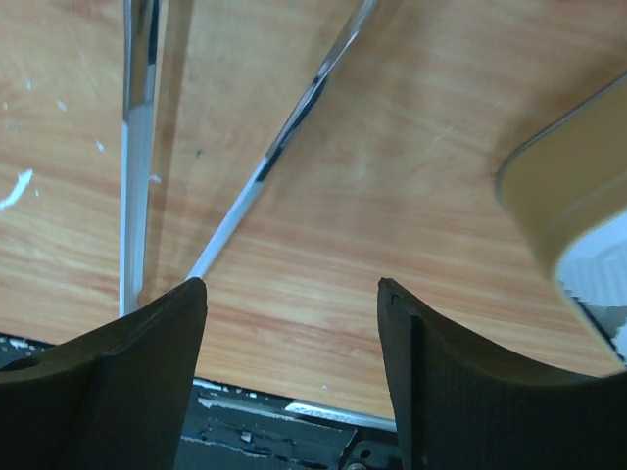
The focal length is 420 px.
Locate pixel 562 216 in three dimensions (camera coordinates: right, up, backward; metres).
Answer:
(0.079, 0.006, -0.134)

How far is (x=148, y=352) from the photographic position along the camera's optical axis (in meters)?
0.095

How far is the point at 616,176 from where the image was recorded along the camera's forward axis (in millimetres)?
127

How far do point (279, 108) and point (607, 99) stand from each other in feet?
0.397

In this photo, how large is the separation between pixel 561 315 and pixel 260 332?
163mm

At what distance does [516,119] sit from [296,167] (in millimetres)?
90

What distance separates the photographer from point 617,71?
15.3 centimetres

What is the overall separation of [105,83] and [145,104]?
0.017 m

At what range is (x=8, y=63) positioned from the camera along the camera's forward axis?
0.164 m

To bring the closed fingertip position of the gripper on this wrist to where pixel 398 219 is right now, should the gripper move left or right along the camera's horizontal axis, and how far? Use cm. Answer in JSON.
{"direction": "right", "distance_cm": 4.7}

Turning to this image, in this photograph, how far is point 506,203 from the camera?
0.172 metres

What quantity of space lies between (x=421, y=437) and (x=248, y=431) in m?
0.241

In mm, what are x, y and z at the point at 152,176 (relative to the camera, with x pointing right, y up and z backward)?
(-73, 26, -189)

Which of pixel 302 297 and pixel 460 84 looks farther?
pixel 302 297

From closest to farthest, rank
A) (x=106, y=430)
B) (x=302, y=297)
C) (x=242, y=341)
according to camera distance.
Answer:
(x=106, y=430) → (x=302, y=297) → (x=242, y=341)

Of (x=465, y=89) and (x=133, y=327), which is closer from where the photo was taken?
(x=133, y=327)

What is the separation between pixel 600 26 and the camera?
0.146 meters

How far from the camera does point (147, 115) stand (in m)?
0.172

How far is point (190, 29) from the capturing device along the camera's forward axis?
153 mm

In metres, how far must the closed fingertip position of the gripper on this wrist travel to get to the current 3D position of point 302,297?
0.077

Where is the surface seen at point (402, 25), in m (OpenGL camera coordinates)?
(0.031, 0.074, -0.149)

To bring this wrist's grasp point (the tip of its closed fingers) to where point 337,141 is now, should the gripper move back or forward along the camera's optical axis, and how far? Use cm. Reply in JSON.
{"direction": "forward", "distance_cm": 2.6}

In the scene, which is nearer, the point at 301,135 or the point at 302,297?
the point at 301,135

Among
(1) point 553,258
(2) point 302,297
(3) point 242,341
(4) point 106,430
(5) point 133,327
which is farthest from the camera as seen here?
(3) point 242,341

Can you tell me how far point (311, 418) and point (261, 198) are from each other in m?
0.173

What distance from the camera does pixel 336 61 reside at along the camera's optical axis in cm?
15.7

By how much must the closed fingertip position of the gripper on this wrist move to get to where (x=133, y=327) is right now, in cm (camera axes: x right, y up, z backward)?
(-3.3, -0.3, 5.3)
